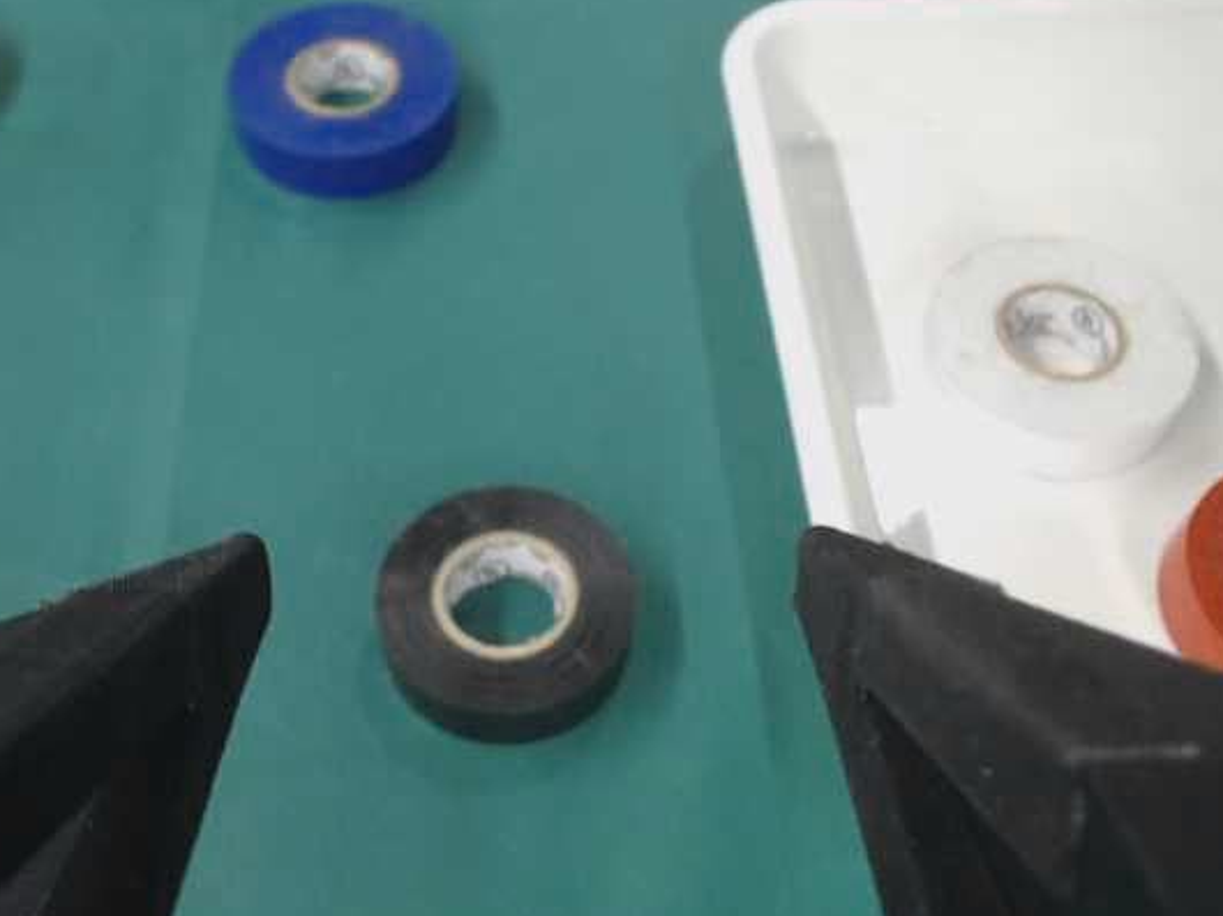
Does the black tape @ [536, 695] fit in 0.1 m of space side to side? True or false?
true
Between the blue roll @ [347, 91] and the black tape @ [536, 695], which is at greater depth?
the blue roll
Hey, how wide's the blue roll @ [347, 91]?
0.072 m
